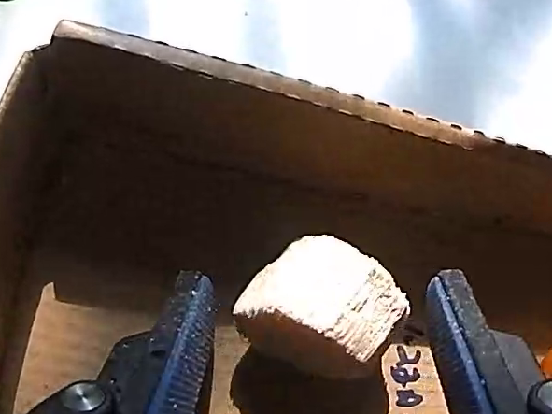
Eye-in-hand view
**Edge to edge, how wide is the beige chunk? I need it in mm. Return JSON.**
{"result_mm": 29}

**Give me the range from the camera to the beige chunk. I need it in mm. Return JSON.**
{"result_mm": 107}

